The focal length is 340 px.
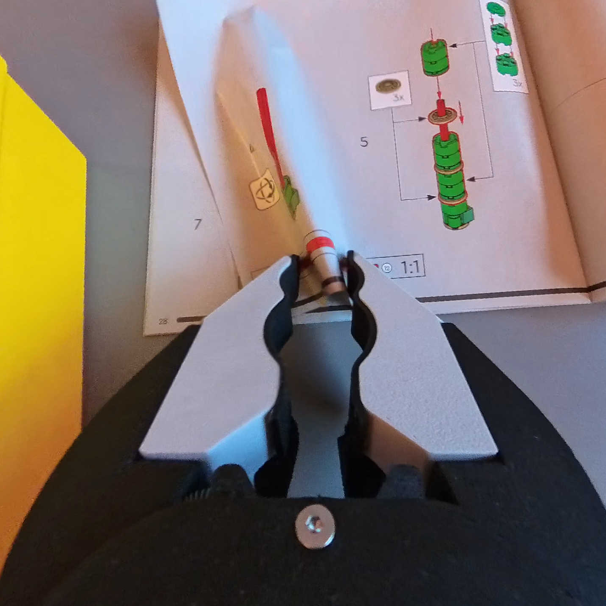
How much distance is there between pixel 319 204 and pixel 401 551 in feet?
0.42

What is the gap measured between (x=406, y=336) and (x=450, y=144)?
0.12m

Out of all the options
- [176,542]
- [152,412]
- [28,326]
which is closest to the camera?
[176,542]

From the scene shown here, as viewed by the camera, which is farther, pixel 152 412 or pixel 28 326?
pixel 28 326

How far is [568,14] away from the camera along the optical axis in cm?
14.6

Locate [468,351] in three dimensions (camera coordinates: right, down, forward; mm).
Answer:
(42, 12, 83)

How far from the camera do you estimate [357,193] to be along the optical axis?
0.16 metres

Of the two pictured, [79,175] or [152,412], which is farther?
[79,175]

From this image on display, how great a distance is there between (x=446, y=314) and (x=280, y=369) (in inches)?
3.72

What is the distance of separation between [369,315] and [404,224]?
0.08 metres

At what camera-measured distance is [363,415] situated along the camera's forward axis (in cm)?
7.2

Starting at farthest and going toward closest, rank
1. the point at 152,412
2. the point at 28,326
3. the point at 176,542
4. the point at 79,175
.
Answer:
the point at 79,175 > the point at 28,326 > the point at 152,412 > the point at 176,542

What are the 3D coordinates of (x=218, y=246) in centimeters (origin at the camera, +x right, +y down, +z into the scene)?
(-3.9, -2.7, 16.1)

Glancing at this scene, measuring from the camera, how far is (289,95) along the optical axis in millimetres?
169

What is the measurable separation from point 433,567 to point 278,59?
210 millimetres

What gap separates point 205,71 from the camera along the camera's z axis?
0.18m

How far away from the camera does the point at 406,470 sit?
60mm

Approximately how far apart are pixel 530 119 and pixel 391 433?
6.90 inches

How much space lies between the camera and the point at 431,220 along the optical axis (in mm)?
154

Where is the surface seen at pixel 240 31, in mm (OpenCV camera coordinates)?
(-33, -146, 180)

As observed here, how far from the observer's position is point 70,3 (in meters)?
0.20

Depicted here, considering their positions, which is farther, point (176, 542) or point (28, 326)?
point (28, 326)

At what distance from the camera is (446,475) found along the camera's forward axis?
0.06 metres
